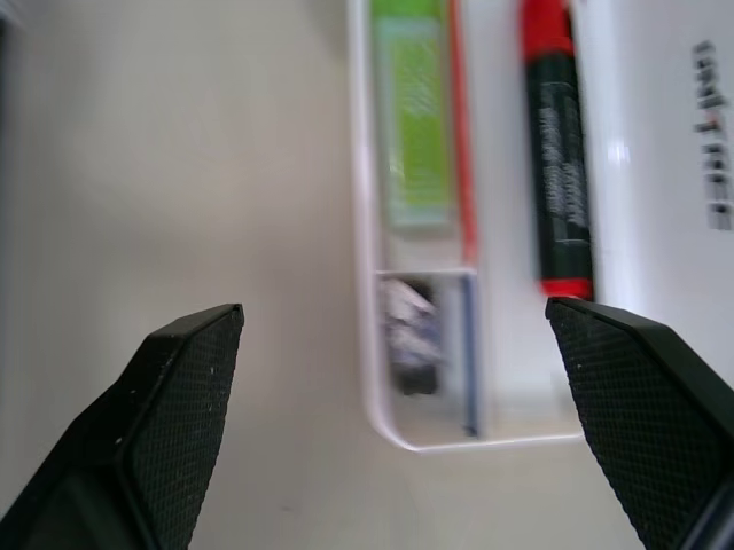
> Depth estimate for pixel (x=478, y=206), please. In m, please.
0.167 m.
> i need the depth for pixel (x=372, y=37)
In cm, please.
Roughly 15.9 cm from the viewpoint.
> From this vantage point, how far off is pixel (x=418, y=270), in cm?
The depth is 16.1 cm.
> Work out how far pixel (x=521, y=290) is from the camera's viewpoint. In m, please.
0.166 m or so.
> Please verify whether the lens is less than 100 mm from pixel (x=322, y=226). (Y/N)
N
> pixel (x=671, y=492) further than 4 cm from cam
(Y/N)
Y
